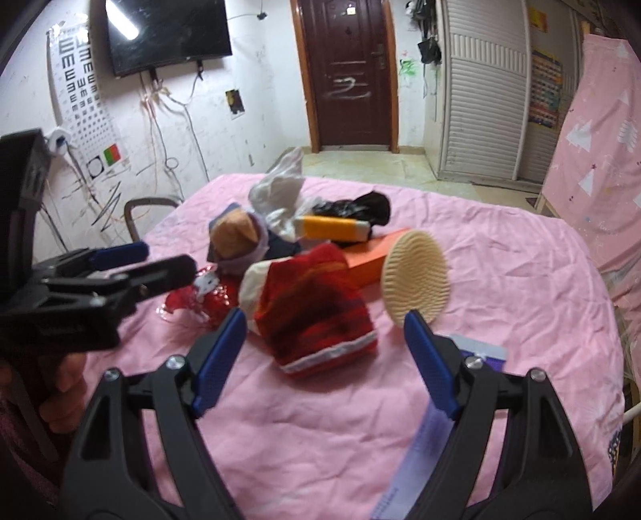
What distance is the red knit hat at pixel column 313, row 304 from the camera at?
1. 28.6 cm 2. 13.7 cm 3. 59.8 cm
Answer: 2.
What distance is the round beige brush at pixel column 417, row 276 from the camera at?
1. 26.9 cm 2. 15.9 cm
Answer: 2.
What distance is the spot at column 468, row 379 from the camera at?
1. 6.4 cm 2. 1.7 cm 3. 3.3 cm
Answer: 1.
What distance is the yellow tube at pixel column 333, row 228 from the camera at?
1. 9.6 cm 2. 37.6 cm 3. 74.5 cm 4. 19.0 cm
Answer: 4.
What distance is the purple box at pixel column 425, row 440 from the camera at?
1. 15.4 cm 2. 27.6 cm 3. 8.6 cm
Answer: 3.
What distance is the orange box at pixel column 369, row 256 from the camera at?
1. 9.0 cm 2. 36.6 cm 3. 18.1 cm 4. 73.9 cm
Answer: 3.
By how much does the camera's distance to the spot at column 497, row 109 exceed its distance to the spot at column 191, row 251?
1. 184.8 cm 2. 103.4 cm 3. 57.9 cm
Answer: 2.
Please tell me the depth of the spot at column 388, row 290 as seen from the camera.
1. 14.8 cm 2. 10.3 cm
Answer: 1.
